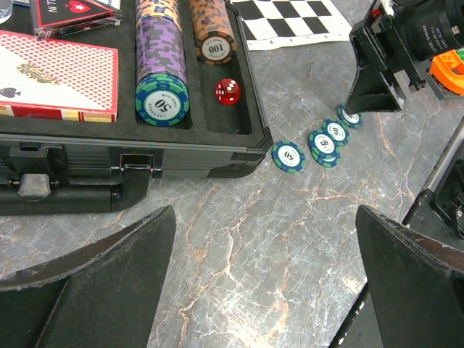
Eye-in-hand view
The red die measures 2.4 cm across.
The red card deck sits 19.9 cm from the camera.
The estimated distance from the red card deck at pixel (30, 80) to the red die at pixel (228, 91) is 14.5 cm.
